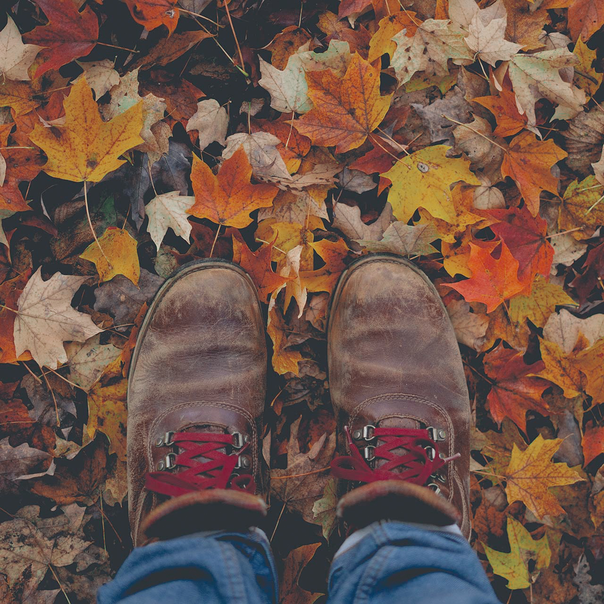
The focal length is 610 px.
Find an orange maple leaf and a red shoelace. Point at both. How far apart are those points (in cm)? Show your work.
Orange maple leaf: at (343, 106), depth ≈ 47.2 cm
Red shoelace: at (395, 461), depth ≈ 47.3 cm
Offset across the image ≈ 27.7 cm
Depth offset = 47.3 - 47.2 = 0.1 cm
Total distance = √(offset across the image² + depth offset²) = √(27.7² + 0.1²) = 27.7 cm
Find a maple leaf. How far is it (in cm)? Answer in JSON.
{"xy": [88, 139], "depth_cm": 46.2}
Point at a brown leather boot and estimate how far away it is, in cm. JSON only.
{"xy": [197, 407], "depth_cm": 50.3}
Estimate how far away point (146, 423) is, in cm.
50.6
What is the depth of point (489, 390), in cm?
54.6
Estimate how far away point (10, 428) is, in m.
0.531
